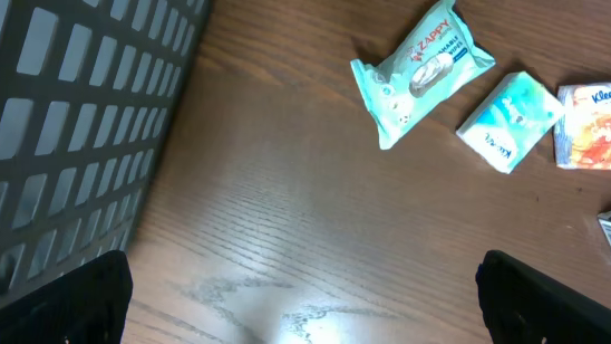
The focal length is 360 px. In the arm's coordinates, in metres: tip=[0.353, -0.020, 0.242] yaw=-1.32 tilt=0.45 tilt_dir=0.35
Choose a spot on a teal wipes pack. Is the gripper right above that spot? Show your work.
Teal wipes pack: pixel (437, 60)
Spot straight below the gripper: (311, 176)
Gap right in the picture ~ 0.102 m
Gap up in the picture ~ 0.101 m
Picture right, in the arm's axes = (cos(yaw), sin(yaw)) = (cos(-1.32), sin(-1.32)) = (0.248, -0.969)
Picture up, in the arm's axes = (-sin(yaw), cos(yaw)) = (0.969, 0.248)
Move = gap right * picture right + gap up * picture up = 0.102 * (0.248, -0.969) + 0.101 * (0.969, 0.248) = (0.123, -0.074) m
Goal = tip + move = (0.353, -0.020) + (0.123, -0.074) = (0.476, -0.094) m
Length of the move = sqrt(0.123**2 + (-0.074)**2) = 0.144 m
Lined up (within 0.02 m)? 0.144 >= 0.02, so no
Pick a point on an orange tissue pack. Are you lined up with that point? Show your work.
Orange tissue pack: pixel (599, 124)
Spot straight below the gripper: (311, 176)
Gap right in the picture ~ 0.237 m
Gap up in the picture ~ 0.050 m
Picture right, in the arm's axes = (cos(yaw), sin(yaw)) = (cos(-1.32), sin(-1.32)) = (0.248, -0.969)
Picture up, in the arm's axes = (-sin(yaw), cos(yaw)) = (0.969, 0.248)
Move = gap right * picture right + gap up * picture up = 0.237 * (0.248, -0.969) + 0.050 * (0.969, 0.248) = (0.107, -0.217) m
Goal = tip + move = (0.353, -0.020) + (0.107, -0.217) = (0.460, -0.237) m
Length of the move = sqrt(0.107**2 + (-0.217)**2) = 0.242 m
Lined up (within 0.02 m)? 0.242 >= 0.02, so no
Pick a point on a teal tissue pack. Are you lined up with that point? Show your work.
Teal tissue pack: pixel (510, 122)
Spot straight below the gripper: (311, 176)
Gap right in the picture ~ 0.165 m
Gap up in the picture ~ 0.052 m
Picture right, in the arm's axes = (cos(yaw), sin(yaw)) = (cos(-1.32), sin(-1.32)) = (0.248, -0.969)
Picture up, in the arm's axes = (-sin(yaw), cos(yaw)) = (0.969, 0.248)
Move = gap right * picture right + gap up * picture up = 0.165 * (0.248, -0.969) + 0.052 * (0.969, 0.248) = (0.091, -0.147) m
Goal = tip + move = (0.353, -0.020) + (0.091, -0.147) = (0.444, -0.167) m
Length of the move = sqrt(0.091**2 + (-0.147)**2) = 0.173 m
Lined up (within 0.02 m)? 0.173 >= 0.02, so no
